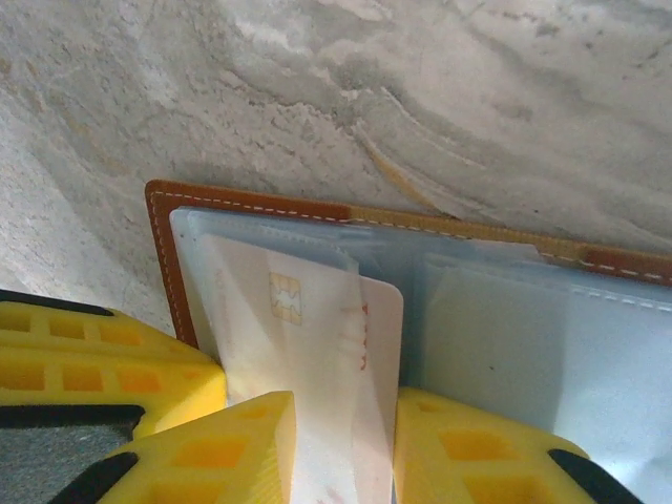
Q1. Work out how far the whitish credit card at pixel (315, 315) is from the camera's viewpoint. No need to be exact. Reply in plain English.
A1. The camera sees the whitish credit card at pixel (315, 315) at a depth of 9 cm.

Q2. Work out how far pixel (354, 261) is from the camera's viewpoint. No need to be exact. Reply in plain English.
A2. The camera sees pixel (354, 261) at a depth of 8 cm.

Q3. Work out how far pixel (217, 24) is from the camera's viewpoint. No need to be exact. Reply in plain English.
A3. The camera sees pixel (217, 24) at a depth of 9 cm.

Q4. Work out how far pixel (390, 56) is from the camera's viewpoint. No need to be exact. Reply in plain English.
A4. The camera sees pixel (390, 56) at a depth of 7 cm.

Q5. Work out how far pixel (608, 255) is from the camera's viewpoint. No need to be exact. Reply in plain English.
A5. The camera sees pixel (608, 255) at a depth of 7 cm.

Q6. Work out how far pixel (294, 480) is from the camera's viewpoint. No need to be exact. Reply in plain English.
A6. The camera sees pixel (294, 480) at a depth of 11 cm.

